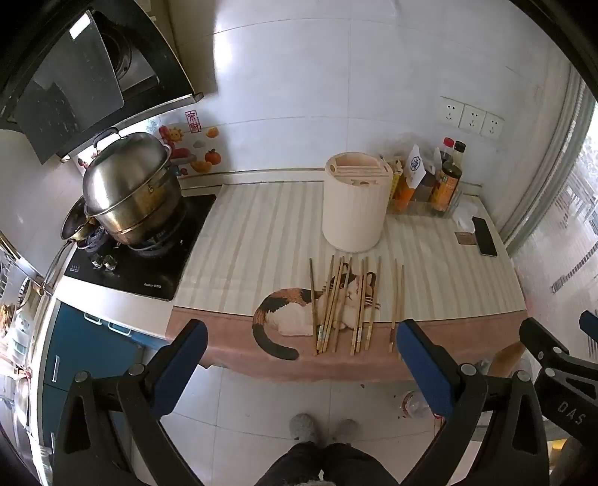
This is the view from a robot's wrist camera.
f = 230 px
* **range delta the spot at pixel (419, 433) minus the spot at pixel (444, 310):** 0.356 m
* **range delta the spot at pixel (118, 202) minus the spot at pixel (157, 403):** 0.338 m
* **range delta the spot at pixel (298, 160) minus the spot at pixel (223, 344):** 0.249 m
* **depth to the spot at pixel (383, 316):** 0.463 m
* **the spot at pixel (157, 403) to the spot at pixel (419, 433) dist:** 1.347 m
